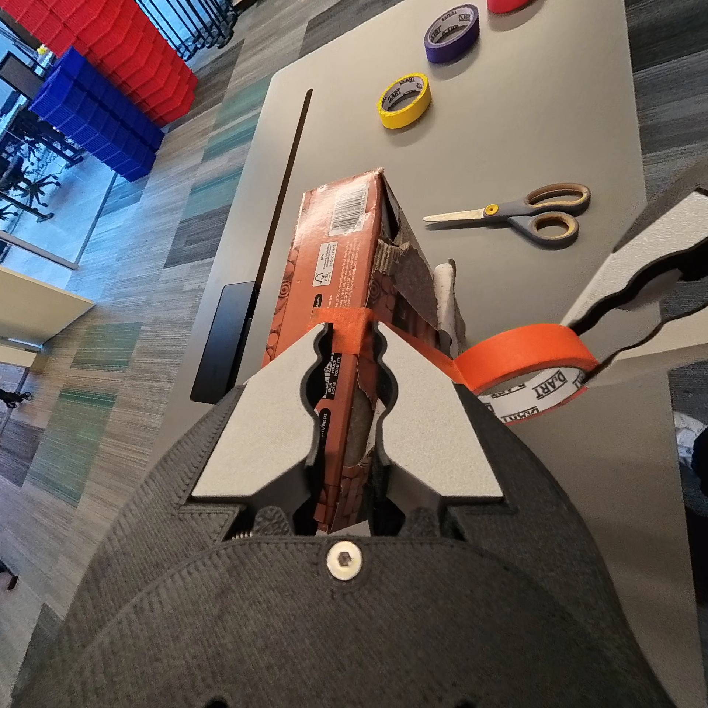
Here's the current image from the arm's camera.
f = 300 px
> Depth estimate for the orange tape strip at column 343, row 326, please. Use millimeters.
~153 mm
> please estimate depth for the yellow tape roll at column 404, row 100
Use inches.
~22.7 in
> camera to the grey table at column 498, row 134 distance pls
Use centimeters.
~45.5 cm
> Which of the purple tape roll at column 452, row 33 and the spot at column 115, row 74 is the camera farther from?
the spot at column 115, row 74
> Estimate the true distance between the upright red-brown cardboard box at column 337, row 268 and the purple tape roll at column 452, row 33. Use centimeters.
~72.5 cm
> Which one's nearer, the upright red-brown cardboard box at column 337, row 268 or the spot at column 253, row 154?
the upright red-brown cardboard box at column 337, row 268
